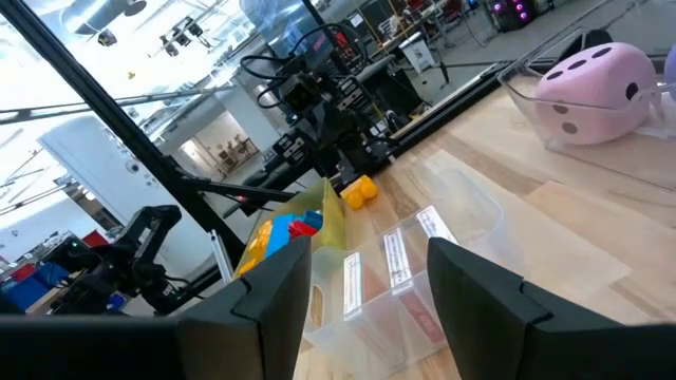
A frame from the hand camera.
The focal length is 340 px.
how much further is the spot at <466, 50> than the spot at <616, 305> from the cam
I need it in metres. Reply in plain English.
Compared with the spot at <616, 305>, the spot at <466, 50> is farther from the lens by 4.81 m.
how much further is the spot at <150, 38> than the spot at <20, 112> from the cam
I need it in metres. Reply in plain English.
Compared with the spot at <20, 112>, the spot at <150, 38> is farther from the lens by 0.65 m.
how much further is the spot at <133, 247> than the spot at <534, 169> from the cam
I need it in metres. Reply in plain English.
Compared with the spot at <534, 169>, the spot at <133, 247> is farther from the lens by 0.44 m.
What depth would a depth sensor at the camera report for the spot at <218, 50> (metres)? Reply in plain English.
Relative to the camera, the spot at <218, 50> sits at a depth of 4.62 m.
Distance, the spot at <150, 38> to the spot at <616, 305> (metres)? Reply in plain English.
From the spot at <150, 38> to the spot at <616, 305> it is 5.20 m.
